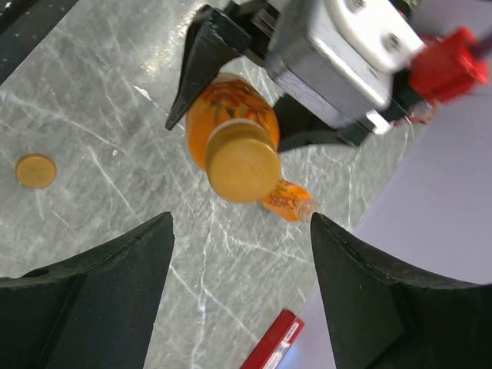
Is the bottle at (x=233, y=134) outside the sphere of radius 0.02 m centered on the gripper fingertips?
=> Yes.
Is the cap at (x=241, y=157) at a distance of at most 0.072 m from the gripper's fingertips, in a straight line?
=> Yes.
